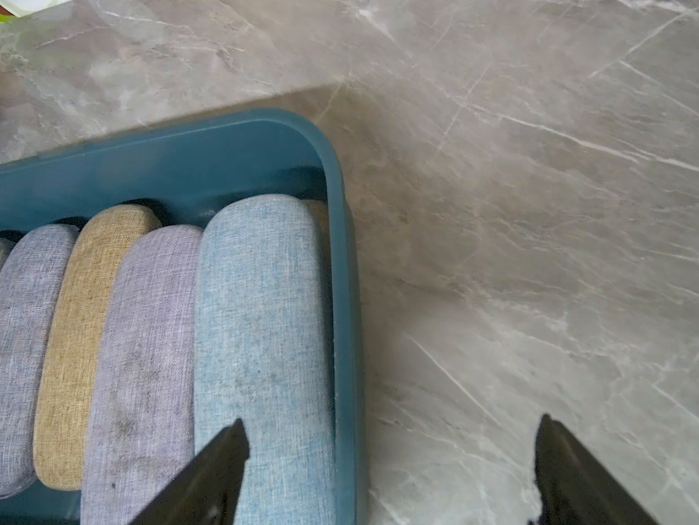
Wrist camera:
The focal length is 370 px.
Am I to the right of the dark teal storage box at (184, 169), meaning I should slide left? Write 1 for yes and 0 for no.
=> 1
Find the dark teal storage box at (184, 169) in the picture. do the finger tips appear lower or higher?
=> lower
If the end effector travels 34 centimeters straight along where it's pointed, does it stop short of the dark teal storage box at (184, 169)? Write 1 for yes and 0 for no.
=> 0
